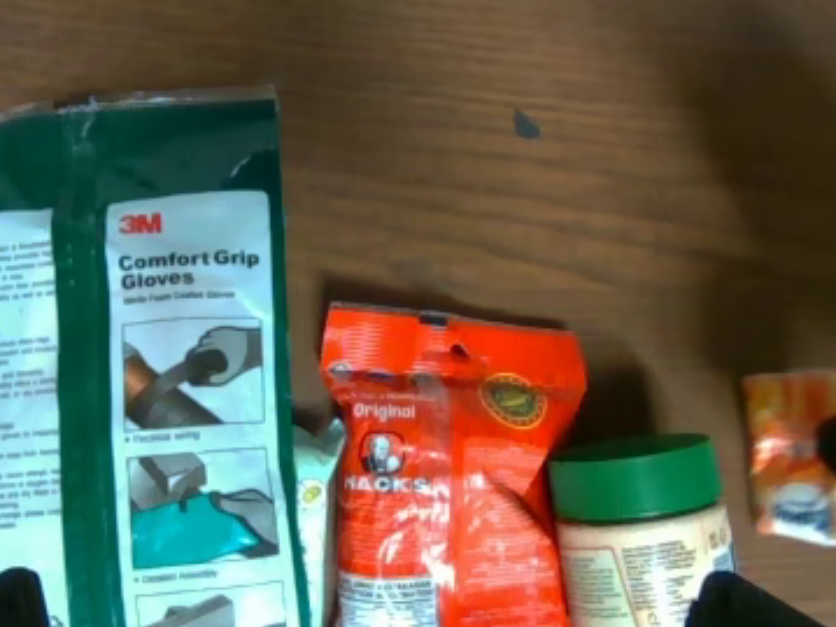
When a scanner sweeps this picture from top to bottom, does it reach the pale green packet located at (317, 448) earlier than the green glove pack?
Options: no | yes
no
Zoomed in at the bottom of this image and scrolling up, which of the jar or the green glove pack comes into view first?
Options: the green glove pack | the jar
the jar
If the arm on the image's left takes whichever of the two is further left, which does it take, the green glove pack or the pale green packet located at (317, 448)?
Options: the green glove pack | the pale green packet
the green glove pack
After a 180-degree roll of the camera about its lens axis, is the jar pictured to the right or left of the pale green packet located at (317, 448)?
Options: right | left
left
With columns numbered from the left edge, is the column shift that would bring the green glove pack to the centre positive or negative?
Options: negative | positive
positive
